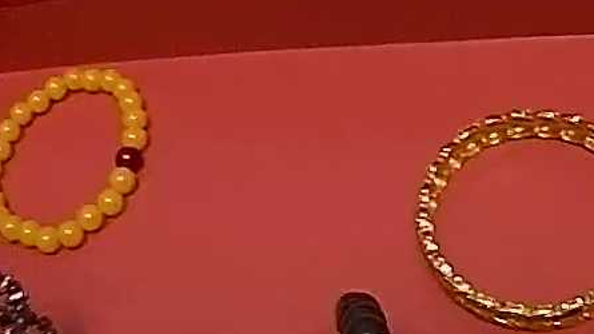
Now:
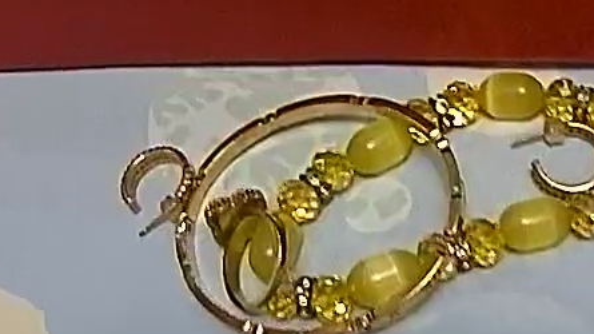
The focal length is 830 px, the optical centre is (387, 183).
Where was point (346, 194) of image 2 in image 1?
out of view
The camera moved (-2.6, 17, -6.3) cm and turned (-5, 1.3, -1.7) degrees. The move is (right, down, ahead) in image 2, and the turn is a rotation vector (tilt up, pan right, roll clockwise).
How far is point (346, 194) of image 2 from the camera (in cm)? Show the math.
Match in image 1: out of view, so can't triangulate
Estimated depth ≈ 17.5 cm
